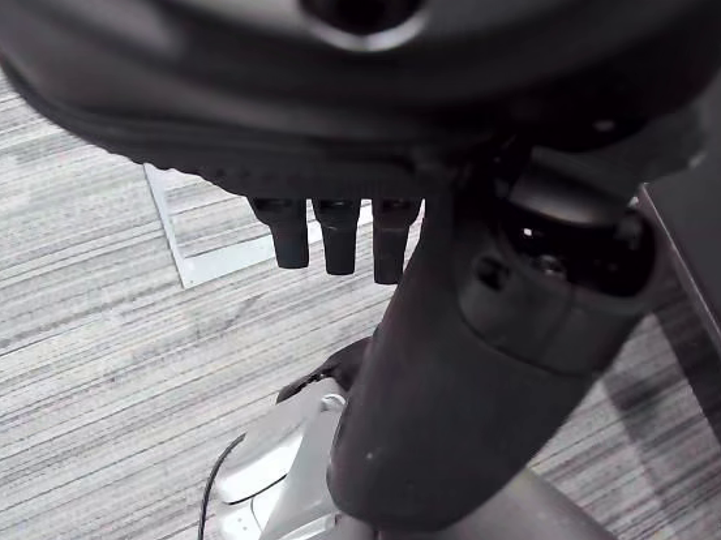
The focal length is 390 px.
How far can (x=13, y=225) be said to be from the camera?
61.3 cm

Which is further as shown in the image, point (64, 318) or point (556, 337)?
point (64, 318)

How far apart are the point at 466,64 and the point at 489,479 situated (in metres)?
0.083

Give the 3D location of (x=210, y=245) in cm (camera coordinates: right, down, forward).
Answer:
(-23.0, -3.7, 62.2)

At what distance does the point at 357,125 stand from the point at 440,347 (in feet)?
0.134

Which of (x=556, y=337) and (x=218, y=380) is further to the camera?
(x=218, y=380)

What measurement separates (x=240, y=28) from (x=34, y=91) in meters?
0.033

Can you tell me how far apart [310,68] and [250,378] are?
59.6 centimetres

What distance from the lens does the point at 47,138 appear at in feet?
2.106

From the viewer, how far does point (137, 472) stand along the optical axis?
21.84 inches

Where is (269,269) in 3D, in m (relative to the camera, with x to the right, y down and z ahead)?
(-0.141, -0.001, 0.620)

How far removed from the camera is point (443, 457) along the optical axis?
0.279 feet

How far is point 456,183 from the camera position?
6.3cm

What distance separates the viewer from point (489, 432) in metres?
0.076

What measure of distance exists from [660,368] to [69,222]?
3.144ft

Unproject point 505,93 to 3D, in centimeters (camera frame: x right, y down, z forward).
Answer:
(1.7, -2.1, 4.6)

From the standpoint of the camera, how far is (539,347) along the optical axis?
0.061 m

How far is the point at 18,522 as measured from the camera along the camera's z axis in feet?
1.744

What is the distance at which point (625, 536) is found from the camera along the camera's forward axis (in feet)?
1.874

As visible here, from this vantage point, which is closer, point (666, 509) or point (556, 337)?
point (556, 337)

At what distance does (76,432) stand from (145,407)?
9.0cm
